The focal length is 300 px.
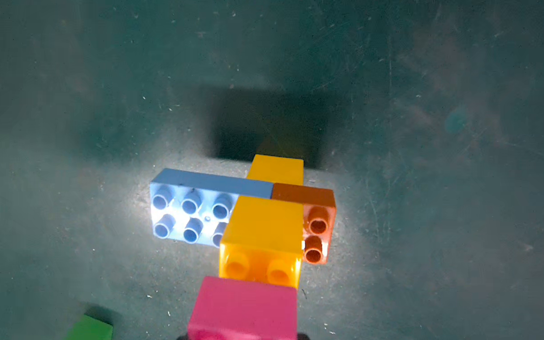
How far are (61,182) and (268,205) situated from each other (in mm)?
189

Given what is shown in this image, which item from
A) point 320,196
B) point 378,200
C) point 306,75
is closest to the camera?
point 320,196

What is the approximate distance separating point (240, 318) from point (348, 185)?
0.138 metres

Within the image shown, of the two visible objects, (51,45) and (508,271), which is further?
(508,271)

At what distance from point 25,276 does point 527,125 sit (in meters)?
0.407

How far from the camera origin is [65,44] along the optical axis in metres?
0.190

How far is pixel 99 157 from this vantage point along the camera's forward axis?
21.5 centimetres

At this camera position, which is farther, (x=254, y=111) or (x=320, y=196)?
(x=254, y=111)

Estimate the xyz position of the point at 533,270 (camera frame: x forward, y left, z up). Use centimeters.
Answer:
(21.7, -16.6, -6.2)

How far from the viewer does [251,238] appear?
118 mm

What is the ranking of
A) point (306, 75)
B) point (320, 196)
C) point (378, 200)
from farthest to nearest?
point (378, 200) → point (306, 75) → point (320, 196)

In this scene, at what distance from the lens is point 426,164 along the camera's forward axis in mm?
199

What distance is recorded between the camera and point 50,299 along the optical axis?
269 millimetres

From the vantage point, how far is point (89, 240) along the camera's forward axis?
24.1cm

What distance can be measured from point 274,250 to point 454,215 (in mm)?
147

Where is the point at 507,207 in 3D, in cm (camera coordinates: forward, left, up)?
(20.5, -14.1, -2.2)

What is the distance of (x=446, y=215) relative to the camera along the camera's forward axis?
20.9 cm

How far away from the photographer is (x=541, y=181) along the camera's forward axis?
0.198 metres

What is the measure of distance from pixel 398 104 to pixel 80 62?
0.674 feet

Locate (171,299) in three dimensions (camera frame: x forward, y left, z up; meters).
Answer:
(0.254, 0.090, -0.107)

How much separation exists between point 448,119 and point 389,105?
33 millimetres

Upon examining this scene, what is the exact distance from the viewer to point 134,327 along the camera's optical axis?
27.0 centimetres

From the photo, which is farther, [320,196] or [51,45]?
[51,45]
